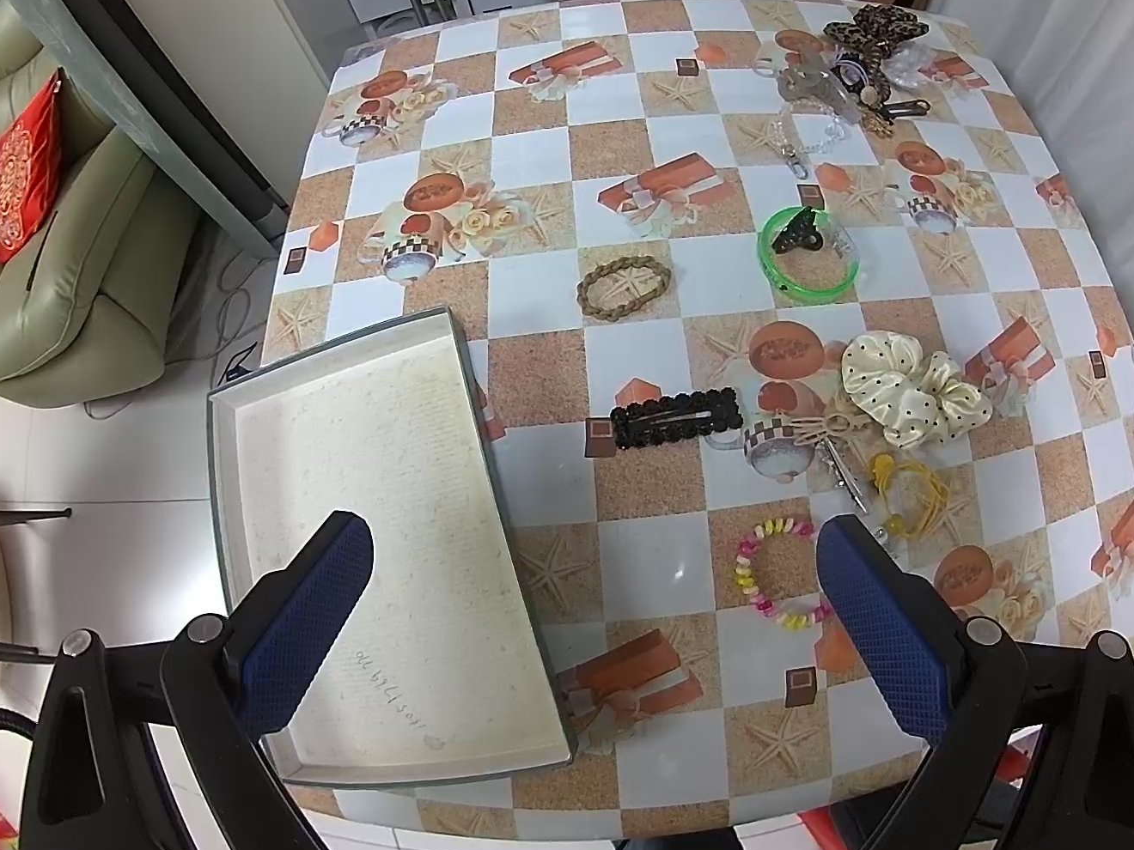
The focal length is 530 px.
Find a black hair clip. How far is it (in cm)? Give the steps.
Position in the image: (688, 414)
Edge pixels: (613, 428), (738, 407)
Size in the image = √((738 - 613)² + (428 - 407)²) = 127 px
Real size ≈ 8.0 cm
Depth = focal length × real size / size in the image = 530 × 8.0 / 127 = 33.4 cm
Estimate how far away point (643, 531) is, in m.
0.307
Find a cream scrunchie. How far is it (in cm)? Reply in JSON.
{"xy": [922, 402], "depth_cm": 27.6}
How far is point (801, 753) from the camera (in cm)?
24.1
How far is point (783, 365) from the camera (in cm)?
33.5
